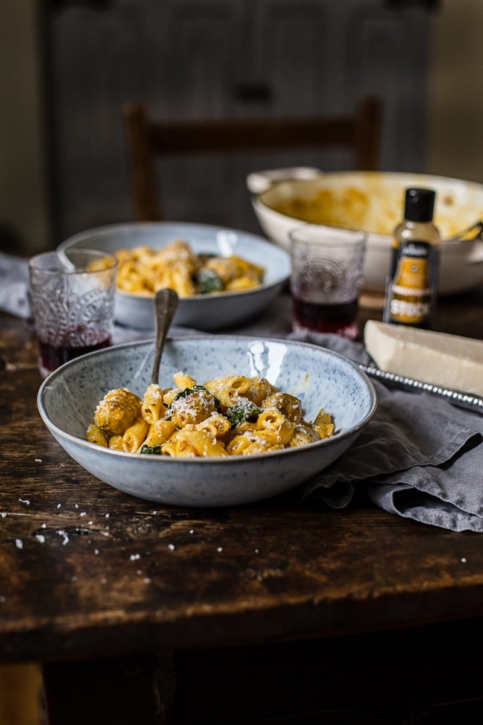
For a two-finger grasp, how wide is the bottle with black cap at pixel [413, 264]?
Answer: Close to 3.9 centimetres.
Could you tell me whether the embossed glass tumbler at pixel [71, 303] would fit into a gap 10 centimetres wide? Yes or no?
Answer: yes
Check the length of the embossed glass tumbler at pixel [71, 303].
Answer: Approximately 10.2 centimetres.
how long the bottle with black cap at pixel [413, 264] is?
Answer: About 11.0 centimetres, I think.
